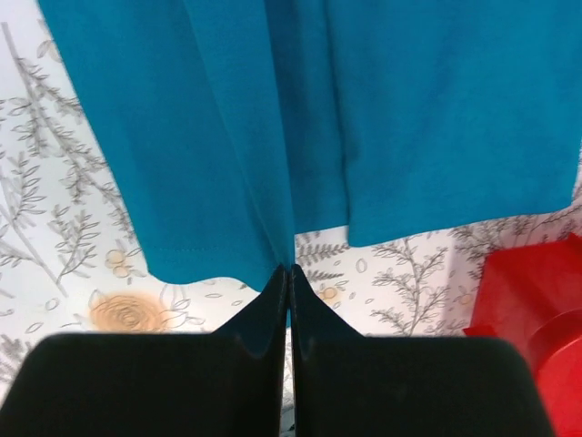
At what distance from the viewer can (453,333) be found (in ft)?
0.833

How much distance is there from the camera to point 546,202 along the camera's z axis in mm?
190

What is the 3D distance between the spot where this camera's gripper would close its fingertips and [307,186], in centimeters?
4.9

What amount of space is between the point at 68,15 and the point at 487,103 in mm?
179

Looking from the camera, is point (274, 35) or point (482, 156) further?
point (482, 156)

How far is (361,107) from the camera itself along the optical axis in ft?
0.527

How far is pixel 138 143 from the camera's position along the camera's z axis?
0.159 metres

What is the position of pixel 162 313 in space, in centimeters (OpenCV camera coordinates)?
(-7.9, 5.6, 21.8)

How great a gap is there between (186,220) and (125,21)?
0.090m

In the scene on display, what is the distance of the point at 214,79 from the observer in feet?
0.466

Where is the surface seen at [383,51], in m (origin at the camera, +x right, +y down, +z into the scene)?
(0.039, -0.072, 0.149)

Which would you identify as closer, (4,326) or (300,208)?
(300,208)

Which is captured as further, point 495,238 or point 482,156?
point 495,238

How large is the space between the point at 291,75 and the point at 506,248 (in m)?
0.165

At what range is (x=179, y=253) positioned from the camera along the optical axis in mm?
192

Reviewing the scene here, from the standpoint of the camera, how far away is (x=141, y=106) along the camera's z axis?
151 mm

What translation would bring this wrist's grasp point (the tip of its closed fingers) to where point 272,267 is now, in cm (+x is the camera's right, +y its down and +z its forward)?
(-0.9, 0.5, 4.6)

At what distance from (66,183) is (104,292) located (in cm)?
7.0

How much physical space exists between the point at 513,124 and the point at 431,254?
8.2 cm

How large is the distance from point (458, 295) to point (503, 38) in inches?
5.98

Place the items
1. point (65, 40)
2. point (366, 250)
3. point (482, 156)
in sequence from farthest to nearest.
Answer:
point (366, 250) > point (482, 156) > point (65, 40)

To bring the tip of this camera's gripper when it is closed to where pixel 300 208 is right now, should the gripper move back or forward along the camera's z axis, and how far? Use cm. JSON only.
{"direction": "forward", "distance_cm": 3.7}

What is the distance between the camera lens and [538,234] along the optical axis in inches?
8.34

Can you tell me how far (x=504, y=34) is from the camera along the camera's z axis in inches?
5.91

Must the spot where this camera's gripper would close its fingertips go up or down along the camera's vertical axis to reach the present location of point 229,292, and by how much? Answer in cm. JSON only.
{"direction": "down", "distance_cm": 2.3}

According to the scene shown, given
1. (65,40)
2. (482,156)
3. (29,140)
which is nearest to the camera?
(65,40)

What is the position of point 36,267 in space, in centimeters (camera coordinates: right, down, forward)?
(-13.8, 2.4, 19.2)
